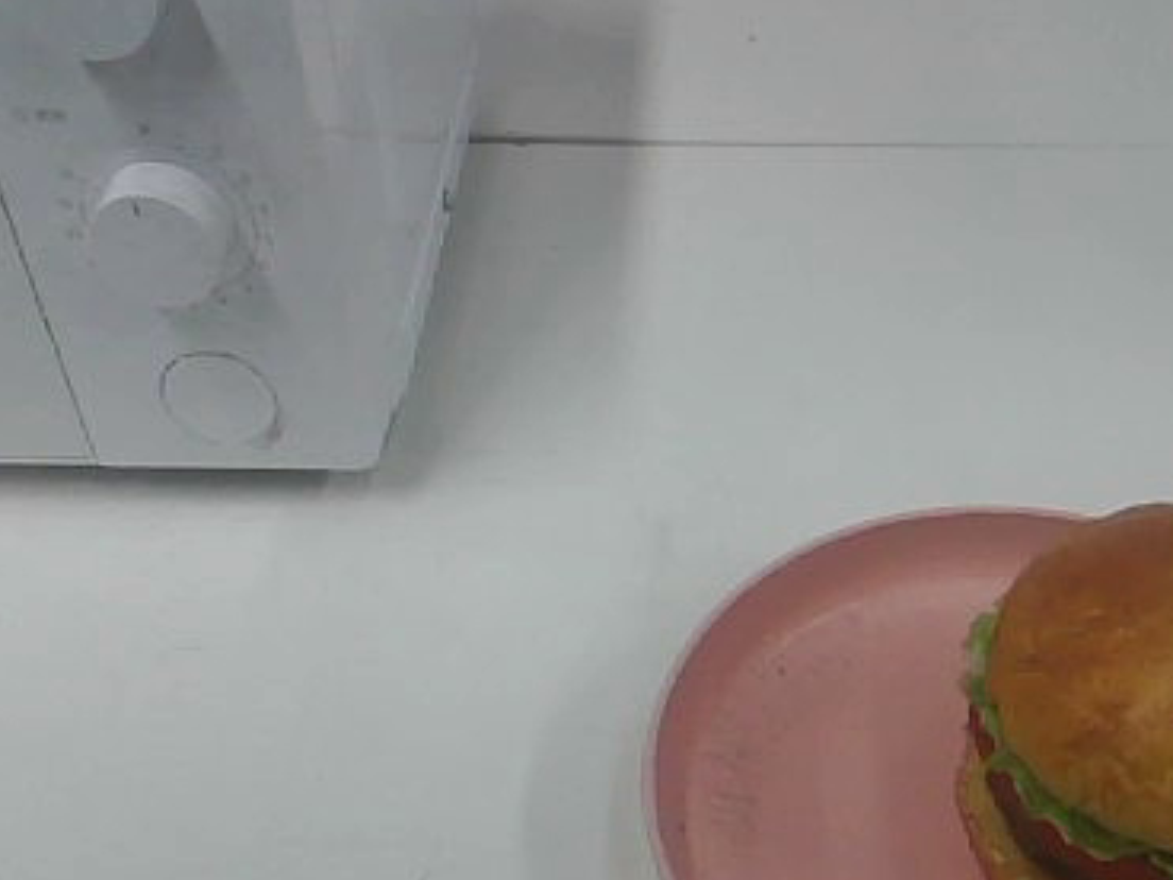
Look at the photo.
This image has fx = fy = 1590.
[INFO] the round button at (218,396) vs the pink plate at (820,875) farther: The round button.
[INFO] width of the round button at (218,396): 3 centimetres.
